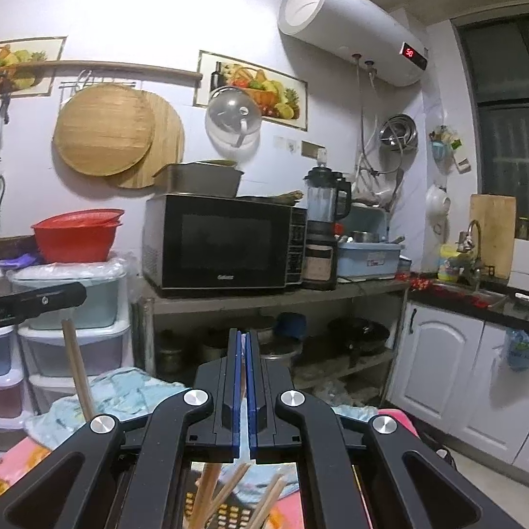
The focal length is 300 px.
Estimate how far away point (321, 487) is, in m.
0.048
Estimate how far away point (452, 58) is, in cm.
126.3
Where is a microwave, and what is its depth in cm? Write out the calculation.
Pixel: (216, 246)
Endpoints: (219, 293), (226, 198)
Apparent size = √((226 − 219)² + (293 − 198)²) = 95 px
Physical size ≈ 27.3 cm
Distance from the camera = focal length × physical size ÷ apparent size = 300 × 27.3 ÷ 95 = 86.2 cm
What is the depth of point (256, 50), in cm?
115.0
